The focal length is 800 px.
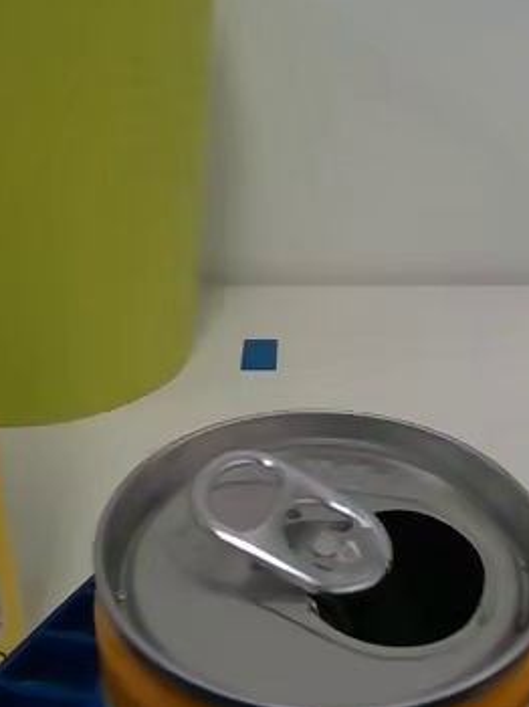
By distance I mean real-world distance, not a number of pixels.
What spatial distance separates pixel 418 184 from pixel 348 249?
63mm

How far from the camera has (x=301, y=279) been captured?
0.540 meters

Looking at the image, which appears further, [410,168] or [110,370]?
[410,168]

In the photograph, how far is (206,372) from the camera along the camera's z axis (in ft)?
1.370

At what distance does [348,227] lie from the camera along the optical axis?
52.1 centimetres

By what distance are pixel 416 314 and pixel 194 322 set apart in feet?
0.448

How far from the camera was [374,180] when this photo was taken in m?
0.505

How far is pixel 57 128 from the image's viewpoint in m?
0.313

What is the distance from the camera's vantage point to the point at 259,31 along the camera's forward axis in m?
0.460

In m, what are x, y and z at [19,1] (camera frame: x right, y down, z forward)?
(-0.088, -0.127, 0.285)

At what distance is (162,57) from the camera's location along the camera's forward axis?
1.077 ft

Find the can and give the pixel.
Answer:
[322,679]

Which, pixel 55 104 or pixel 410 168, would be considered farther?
pixel 410 168

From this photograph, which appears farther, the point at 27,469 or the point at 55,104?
the point at 27,469

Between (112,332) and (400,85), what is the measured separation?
0.243 m

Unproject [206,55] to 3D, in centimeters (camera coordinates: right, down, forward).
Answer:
(-2.7, -13.8, 36.3)

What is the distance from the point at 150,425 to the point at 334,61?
0.249 meters

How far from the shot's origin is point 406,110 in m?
0.483
